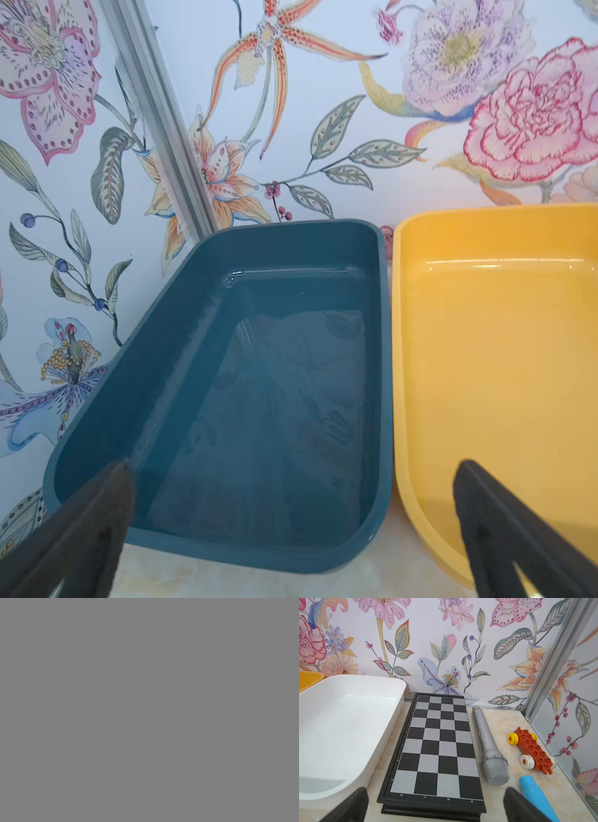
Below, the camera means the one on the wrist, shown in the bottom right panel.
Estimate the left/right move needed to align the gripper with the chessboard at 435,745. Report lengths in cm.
left by 0.4
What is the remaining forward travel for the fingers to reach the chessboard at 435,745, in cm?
17.4
